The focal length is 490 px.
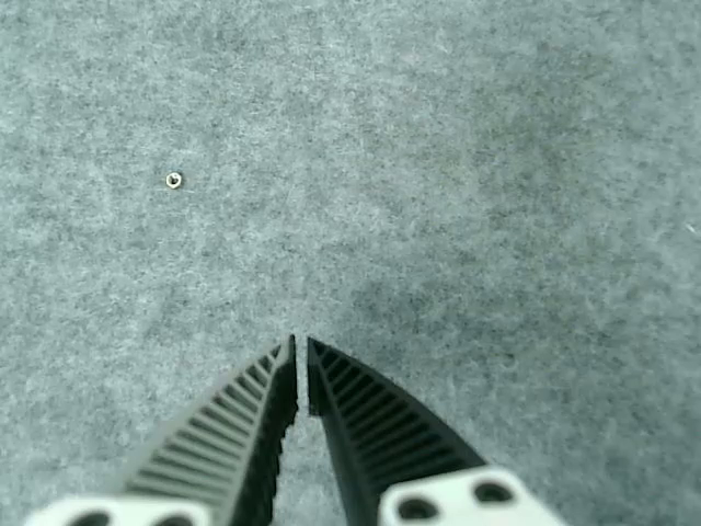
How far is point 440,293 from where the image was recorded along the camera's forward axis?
0.17m

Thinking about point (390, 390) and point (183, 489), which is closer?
point (183, 489)

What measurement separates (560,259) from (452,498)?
119mm

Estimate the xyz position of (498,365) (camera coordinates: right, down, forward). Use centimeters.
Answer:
(5.0, 3.4, 16.4)

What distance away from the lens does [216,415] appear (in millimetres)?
93

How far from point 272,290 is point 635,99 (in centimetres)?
14.5

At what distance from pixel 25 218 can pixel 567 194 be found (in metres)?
0.19

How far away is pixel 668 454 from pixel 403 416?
0.386ft

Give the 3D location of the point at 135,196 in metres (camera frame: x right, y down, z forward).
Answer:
(-0.075, -0.024, 0.175)

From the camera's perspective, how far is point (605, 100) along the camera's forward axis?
176 mm

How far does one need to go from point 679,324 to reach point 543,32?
11.2 cm

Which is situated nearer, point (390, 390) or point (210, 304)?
point (390, 390)

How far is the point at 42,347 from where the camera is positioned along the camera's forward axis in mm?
168

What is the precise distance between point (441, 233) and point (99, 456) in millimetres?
136

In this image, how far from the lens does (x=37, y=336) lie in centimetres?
16.8

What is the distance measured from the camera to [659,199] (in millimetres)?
171

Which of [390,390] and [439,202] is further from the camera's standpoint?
[439,202]

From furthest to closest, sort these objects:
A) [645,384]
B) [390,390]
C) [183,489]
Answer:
[645,384], [390,390], [183,489]

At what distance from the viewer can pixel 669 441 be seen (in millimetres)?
160

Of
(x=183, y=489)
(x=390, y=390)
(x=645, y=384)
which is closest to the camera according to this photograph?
(x=183, y=489)

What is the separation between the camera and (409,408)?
3.81 inches

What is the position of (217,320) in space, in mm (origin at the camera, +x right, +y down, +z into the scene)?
(-44, 19, 168)

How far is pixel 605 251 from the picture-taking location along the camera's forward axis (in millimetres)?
169
